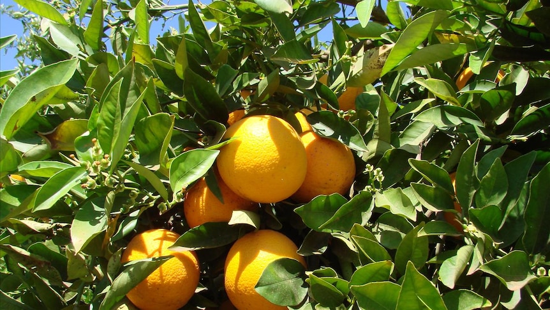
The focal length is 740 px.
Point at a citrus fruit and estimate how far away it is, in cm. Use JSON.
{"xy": [262, 159], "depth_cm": 62.6}
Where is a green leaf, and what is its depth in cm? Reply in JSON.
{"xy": [435, 54], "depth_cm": 65.3}
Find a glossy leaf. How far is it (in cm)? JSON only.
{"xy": [207, 236], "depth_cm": 65.3}
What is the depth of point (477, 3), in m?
0.67
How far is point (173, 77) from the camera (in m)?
0.68
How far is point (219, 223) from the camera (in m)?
0.66
